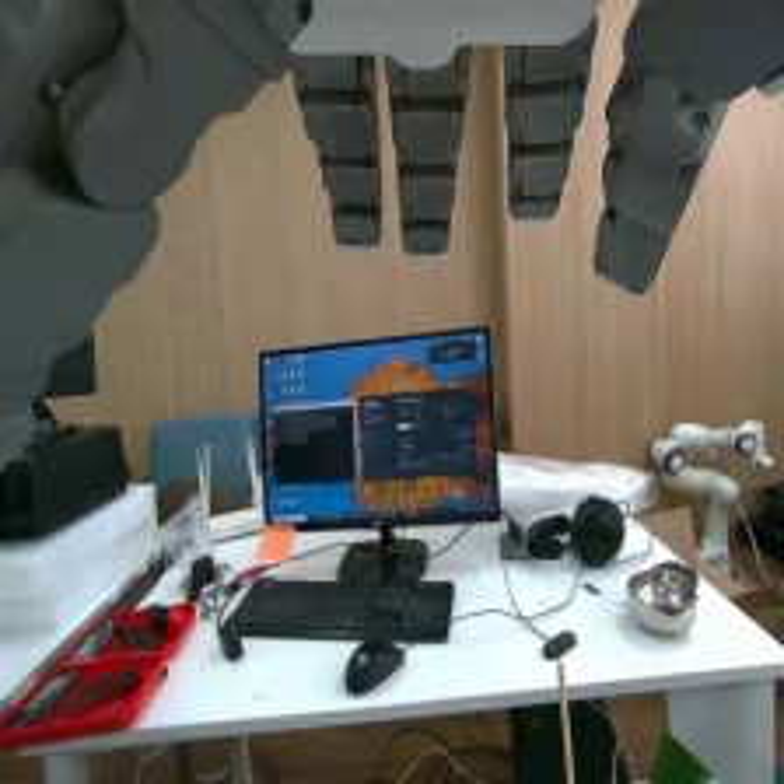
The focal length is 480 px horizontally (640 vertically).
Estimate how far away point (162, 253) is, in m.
2.826
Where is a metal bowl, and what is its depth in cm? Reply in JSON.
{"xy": [663, 600], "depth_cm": 80.3}
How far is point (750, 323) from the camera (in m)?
2.721
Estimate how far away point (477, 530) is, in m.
1.244
